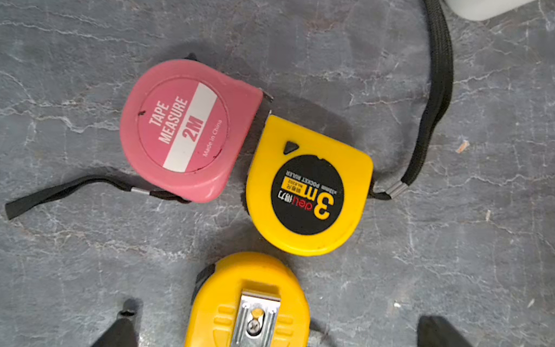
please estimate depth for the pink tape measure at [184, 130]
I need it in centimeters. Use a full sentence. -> Seen from the camera, the pink tape measure at [184, 130] lies at a depth of 16.8 cm.
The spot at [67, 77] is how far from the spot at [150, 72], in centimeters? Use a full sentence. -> From the spot at [150, 72] to the spot at [67, 77] it is 5.0 cm.
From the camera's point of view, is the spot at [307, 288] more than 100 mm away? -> Yes
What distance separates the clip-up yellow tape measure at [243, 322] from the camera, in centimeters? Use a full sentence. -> The camera is separated from the clip-up yellow tape measure at [243, 322] by 17.4 cm.
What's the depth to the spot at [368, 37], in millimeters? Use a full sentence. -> Looking through the camera, the spot at [368, 37] is about 194 mm away.
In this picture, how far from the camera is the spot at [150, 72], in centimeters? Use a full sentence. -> The spot at [150, 72] is at a depth of 16.5 cm.
